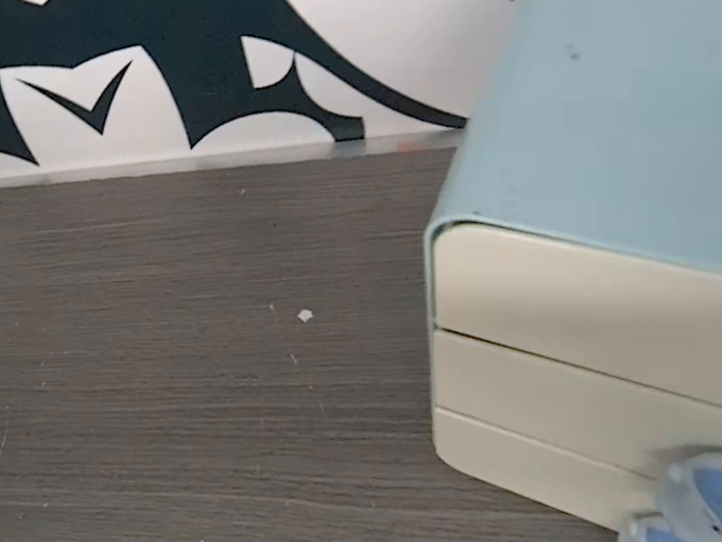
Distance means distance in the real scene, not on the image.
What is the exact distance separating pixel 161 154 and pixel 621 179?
34.8 centimetres

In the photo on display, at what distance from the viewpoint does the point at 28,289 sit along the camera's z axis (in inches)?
15.84

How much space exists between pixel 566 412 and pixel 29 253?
1.088 feet

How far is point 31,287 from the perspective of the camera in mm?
404

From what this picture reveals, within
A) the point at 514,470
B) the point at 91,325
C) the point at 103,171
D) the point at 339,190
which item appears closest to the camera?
the point at 514,470

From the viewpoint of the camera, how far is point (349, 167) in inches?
16.96

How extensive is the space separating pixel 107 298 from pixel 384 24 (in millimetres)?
218

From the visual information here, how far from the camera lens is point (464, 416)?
27.8cm

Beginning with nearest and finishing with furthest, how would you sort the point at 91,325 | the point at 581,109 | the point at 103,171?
the point at 581,109, the point at 91,325, the point at 103,171

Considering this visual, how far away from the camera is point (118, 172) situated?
472 mm

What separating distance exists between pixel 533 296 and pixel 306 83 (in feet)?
0.87

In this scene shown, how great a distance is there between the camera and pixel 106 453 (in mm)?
339

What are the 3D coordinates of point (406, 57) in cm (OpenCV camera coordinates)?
(2.3, -11.7, 42.0)

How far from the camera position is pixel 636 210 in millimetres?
192

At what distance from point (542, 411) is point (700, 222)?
8.8 cm

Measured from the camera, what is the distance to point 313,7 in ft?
1.29

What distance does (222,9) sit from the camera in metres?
0.39

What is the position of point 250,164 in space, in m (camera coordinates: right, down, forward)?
(-0.074, -0.064, 0.440)

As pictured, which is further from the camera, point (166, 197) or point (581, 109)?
point (166, 197)

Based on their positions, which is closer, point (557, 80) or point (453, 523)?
point (557, 80)

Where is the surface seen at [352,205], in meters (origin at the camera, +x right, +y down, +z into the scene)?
(-0.009, -0.036, 0.413)

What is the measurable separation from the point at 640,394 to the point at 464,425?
7.4 centimetres

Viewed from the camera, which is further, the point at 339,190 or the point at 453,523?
the point at 339,190
